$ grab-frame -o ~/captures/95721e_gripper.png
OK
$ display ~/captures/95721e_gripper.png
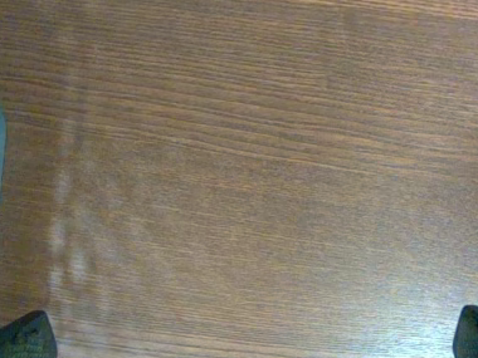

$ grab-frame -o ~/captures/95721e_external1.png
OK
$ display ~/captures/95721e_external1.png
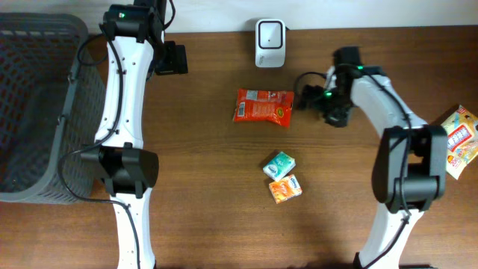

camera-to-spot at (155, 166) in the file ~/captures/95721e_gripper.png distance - 28.9 centimeters
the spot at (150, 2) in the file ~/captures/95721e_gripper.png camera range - 27.3 centimeters
